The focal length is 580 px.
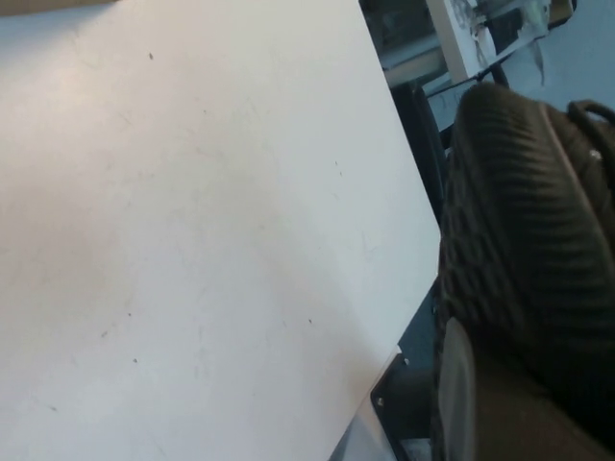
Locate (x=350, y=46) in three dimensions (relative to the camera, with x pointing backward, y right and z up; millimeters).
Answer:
(-647, 51, 218)

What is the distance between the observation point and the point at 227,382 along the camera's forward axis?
1.221 feet

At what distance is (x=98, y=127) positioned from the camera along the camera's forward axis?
1.095 feet

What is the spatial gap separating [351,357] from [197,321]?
185 millimetres

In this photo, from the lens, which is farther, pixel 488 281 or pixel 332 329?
pixel 332 329

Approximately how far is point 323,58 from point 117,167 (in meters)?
0.31

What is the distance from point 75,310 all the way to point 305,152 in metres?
0.28

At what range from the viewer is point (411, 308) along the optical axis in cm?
63.3

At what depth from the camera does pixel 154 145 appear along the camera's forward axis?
366mm

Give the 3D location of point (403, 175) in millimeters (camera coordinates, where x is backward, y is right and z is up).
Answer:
(-696, 118, 82)

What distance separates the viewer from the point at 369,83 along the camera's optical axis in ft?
2.21

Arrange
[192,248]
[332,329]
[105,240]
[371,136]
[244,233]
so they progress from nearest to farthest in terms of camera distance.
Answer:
[105,240], [192,248], [244,233], [332,329], [371,136]

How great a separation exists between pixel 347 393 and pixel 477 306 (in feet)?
1.31

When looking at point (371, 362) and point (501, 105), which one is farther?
point (371, 362)

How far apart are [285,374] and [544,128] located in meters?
0.34

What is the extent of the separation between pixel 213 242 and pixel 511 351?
319 millimetres

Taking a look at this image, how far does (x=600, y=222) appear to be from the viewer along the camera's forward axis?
0.09m

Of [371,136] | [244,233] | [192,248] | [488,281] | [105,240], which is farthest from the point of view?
[371,136]

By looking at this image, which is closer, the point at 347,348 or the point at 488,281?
the point at 488,281

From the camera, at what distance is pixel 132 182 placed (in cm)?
34.5

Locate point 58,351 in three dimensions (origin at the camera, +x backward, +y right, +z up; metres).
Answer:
(-0.284, -0.119, -0.053)

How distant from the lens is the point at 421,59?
3.908 ft

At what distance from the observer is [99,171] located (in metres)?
0.33
